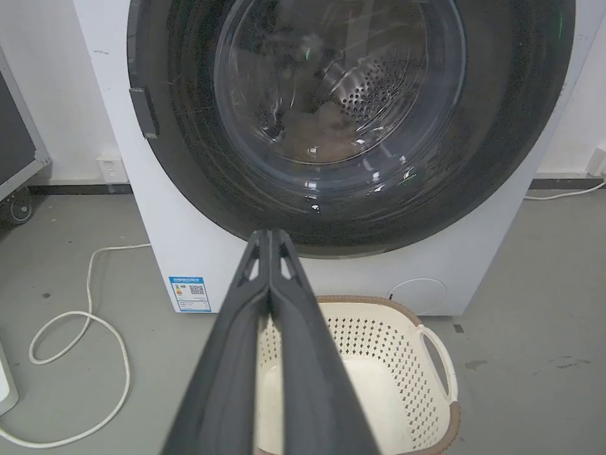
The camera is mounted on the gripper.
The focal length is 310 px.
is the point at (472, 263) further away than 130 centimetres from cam No.
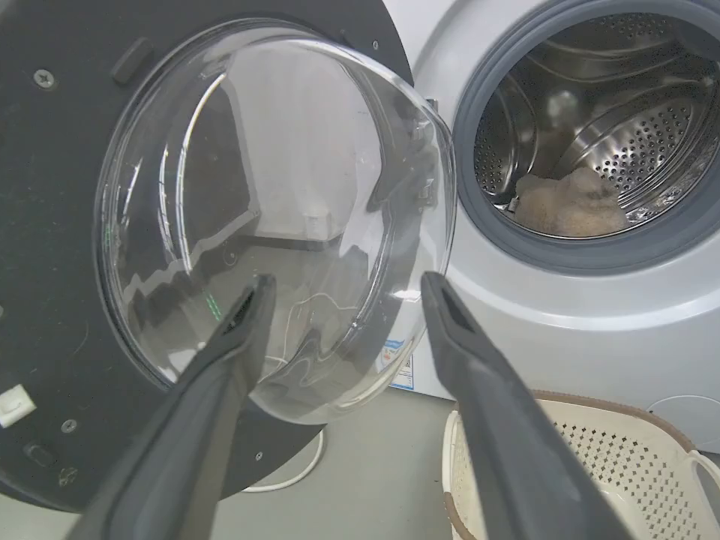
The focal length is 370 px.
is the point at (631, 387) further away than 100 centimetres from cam No.
